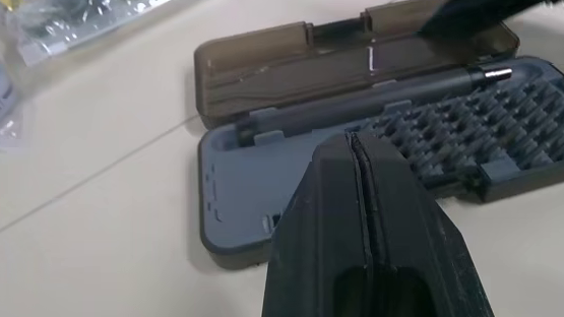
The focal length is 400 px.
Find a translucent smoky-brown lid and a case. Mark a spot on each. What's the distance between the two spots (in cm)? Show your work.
Translucent smoky-brown lid: pixel (295, 62), depth ≈ 27.8 cm
Case: pixel (529, 132), depth ≈ 19.5 cm
Difference in the image plane ≈ 12.6 cm
Depth difference = 27.8 − 19.5 = 8.3 cm
Distance = √(difference in the image plane² + depth difference²) = √(12.6² + 8.3²) = 15.1 cm
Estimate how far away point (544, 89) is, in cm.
21.2
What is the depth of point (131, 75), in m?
0.304
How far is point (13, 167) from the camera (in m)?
0.239
